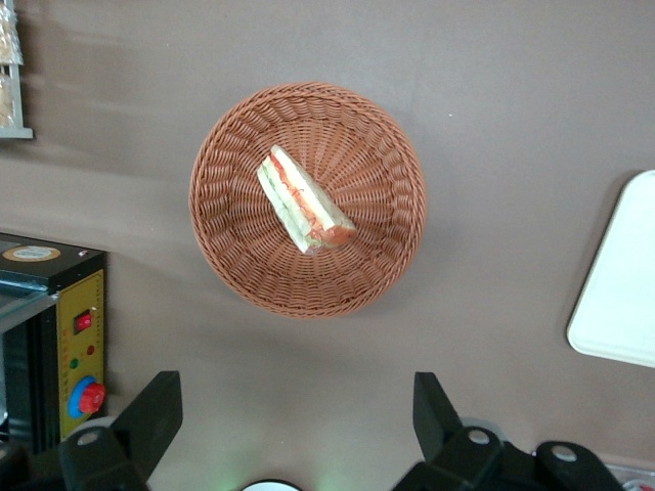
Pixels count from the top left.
1. Along the viewing direction, how far away is the sandwich at (x=304, y=202)?
Options: 43.8 cm | 21.6 cm
43.8 cm
2. Give me the range from the camera to the basket at (x=384, y=246).
Options: 53.0 cm | 26.4 cm
53.0 cm
3. I'm wondering how far the basket at (x=384, y=246) is from the sandwich at (x=304, y=202).
Options: 14.4 cm | 110.3 cm | 56.0 cm | 28.4 cm
14.4 cm
4. Give the depth of pixel (x=129, y=436) relative to the camera.
Options: 11.2 cm | 5.6 cm
11.2 cm
5. Depth to pixel (x=561, y=185), please.
Options: 16.1 cm | 28.8 cm | 51.6 cm | 9.0 cm
51.6 cm
